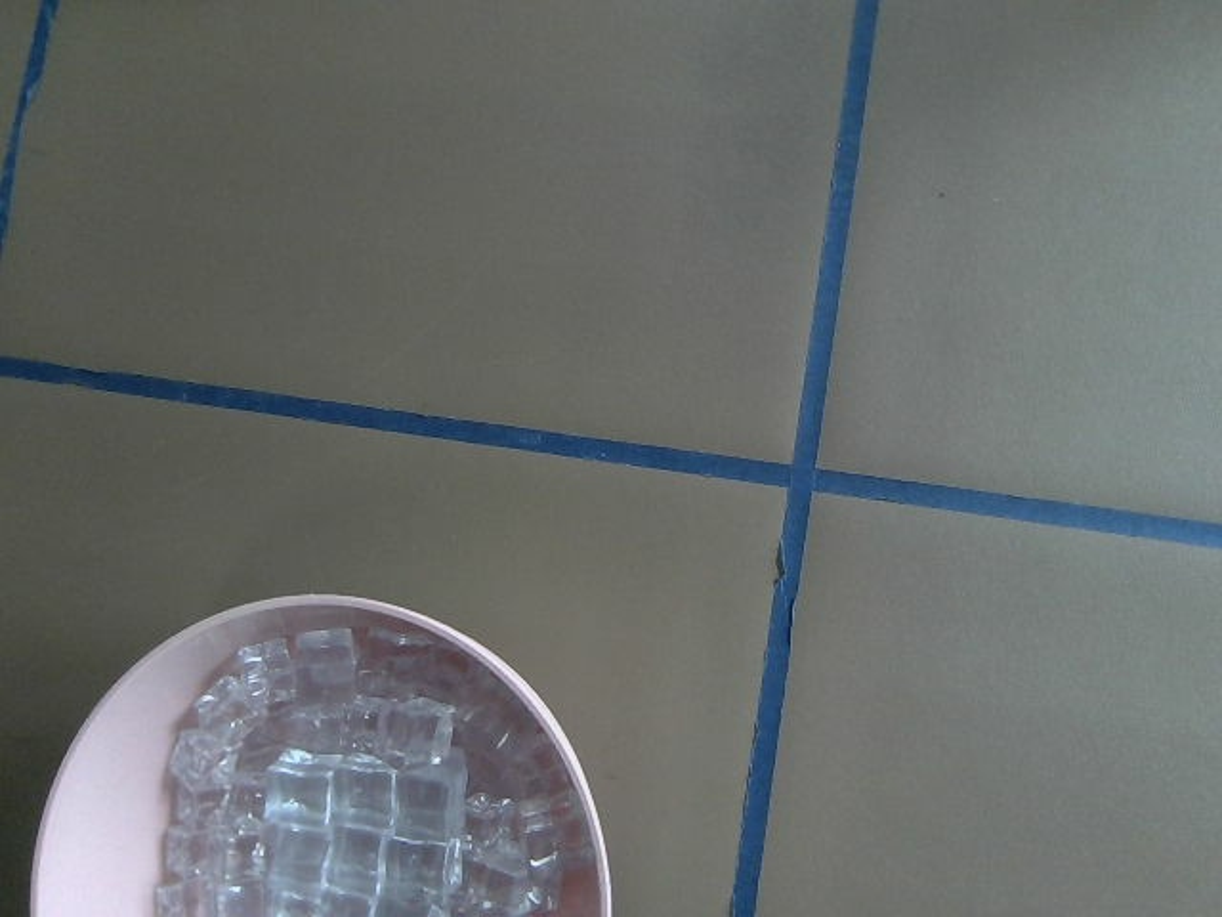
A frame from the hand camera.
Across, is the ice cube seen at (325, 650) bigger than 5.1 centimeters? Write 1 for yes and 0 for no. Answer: 0
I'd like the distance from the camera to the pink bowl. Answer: 33.1 centimeters
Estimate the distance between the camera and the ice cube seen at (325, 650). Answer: 35.0 centimeters
